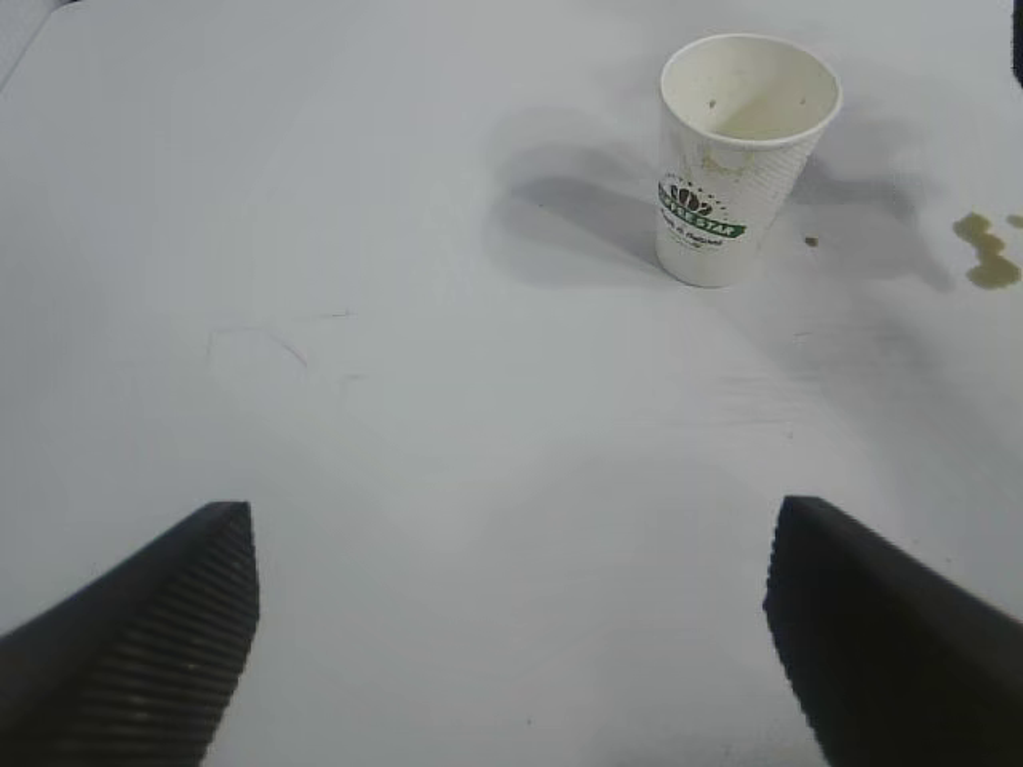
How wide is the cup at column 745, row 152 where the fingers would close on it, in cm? Approx. 7.8 cm.
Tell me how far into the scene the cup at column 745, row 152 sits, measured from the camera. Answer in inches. Approx. 15.3 in.
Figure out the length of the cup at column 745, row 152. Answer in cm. Approx. 12.9 cm.
